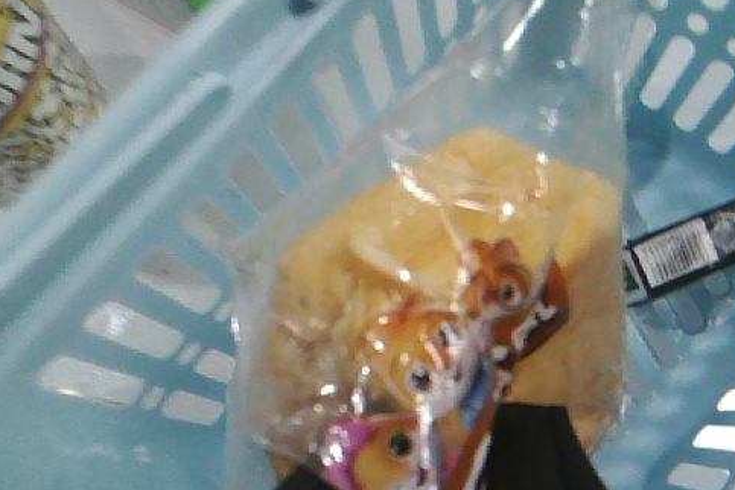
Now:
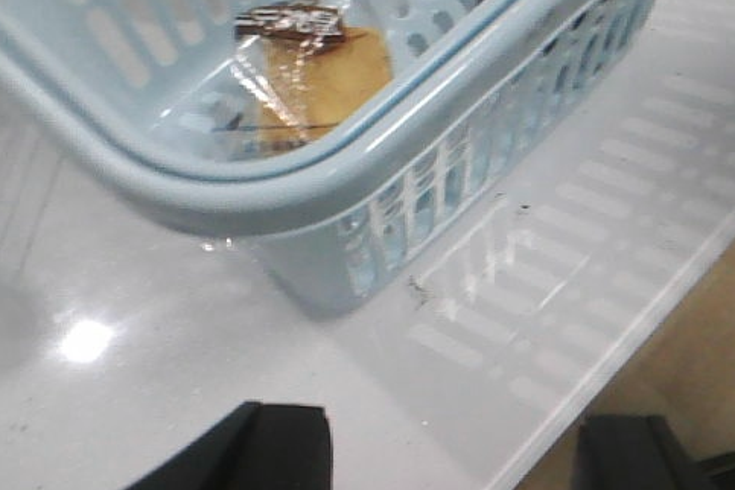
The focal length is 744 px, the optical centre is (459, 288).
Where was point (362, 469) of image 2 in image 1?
out of view
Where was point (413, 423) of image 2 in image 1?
out of view
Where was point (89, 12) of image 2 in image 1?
[158, 407]
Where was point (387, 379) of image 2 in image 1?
out of view
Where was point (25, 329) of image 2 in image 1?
out of view
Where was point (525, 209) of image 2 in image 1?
out of view
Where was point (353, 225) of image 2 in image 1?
out of view
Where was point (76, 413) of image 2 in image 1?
out of view
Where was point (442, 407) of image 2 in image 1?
out of view
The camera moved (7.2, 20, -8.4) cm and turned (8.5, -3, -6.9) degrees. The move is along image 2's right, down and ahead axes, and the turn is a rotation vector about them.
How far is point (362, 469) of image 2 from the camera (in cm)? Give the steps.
Match in image 1: out of view, so can't triangulate
Estimated depth ~ 35.6 cm
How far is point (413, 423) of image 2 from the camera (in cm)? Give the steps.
Match in image 1: out of view, so can't triangulate
Estimated depth ~ 36.4 cm
